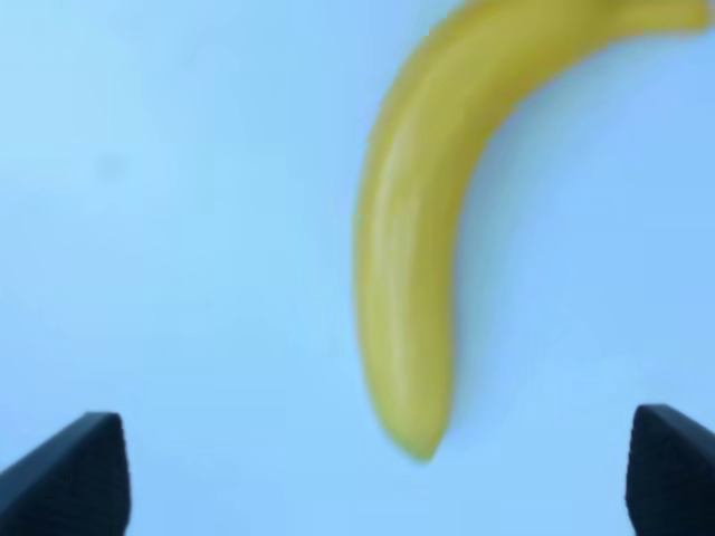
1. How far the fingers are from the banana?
Distance is 13.8 centimeters.
